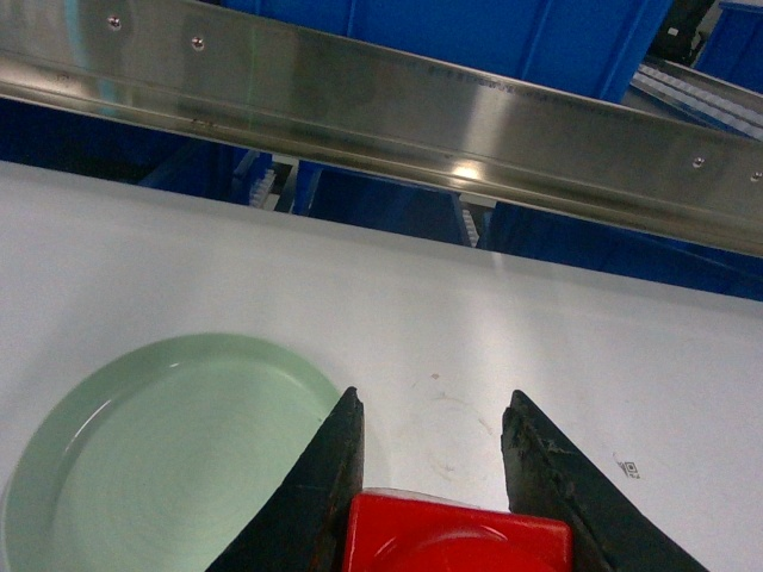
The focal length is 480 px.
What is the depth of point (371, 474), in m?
0.300
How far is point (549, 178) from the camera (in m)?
0.403
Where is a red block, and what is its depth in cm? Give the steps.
Pixel: (459, 542)
Edge pixels: (347, 532), (571, 532)
Apparent size = 571 - 347 = 224 px
Physical size ≈ 3.3 cm
Distance from the camera = focal length * physical size / apparent size = 480 * 3.3 / 224 = 7.1 cm
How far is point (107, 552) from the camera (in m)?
0.240
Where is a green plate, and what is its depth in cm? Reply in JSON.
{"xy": [156, 454], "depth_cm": 27.8}
